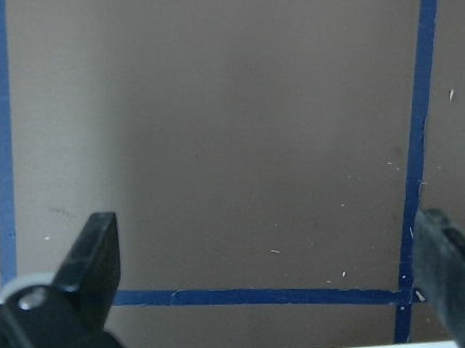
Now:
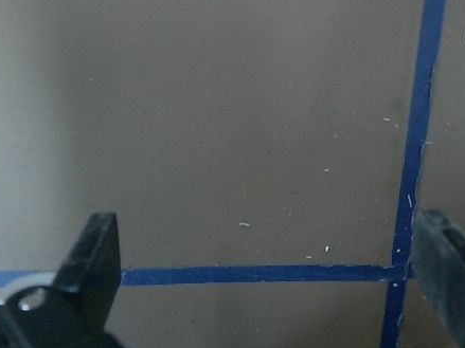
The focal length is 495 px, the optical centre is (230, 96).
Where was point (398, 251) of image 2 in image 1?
[404, 277]
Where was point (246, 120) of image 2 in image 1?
[277, 163]
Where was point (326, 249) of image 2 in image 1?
[343, 274]
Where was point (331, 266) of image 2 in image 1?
[347, 289]
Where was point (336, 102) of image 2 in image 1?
[348, 149]
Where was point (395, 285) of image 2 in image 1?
[402, 308]
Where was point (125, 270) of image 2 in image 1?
[174, 291]
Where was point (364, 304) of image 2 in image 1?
[377, 325]
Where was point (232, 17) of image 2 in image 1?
[267, 82]
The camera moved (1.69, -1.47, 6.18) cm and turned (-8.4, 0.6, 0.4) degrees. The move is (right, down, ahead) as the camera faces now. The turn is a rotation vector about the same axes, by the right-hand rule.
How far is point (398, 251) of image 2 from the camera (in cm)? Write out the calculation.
In image 1: (404, 277)
Lens distortion: small
With the camera's turn undone = (404, 277) rotated by (8.4, -0.6, -0.4) degrees = (392, 197)
Shift in y = 197 - 251 = -54 px
Pixels from centre = 197 - 96 = 101 px
Depth = (focal length × move down - pixels from centre × move ahead) / shift = (495 × (-1.47) - 101 × 6.18) / (-54) = (-727.65 - 624.18) / (-54) = -1351.83 / (-54) = 25.0 cm
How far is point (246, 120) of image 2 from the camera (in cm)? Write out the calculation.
In image 1: (277, 163)
Lens distortion: small
With the camera's turn undone = (277, 163) rotated by (8.4, -0.6, -0.4) degrees = (272, 90)
Shift in y = 90 - 120 = -30 px
Pixels from centre = 90 - 96 = -6 px
Depth = (focal length × move down - pixels from centre × move ahead) / shift = (495 × (-1.47) - (-6) × 6.18) / (-30) = (-727.65 - (-37.08)) / (-30) = -690.57 / (-30) = 23.0 cm
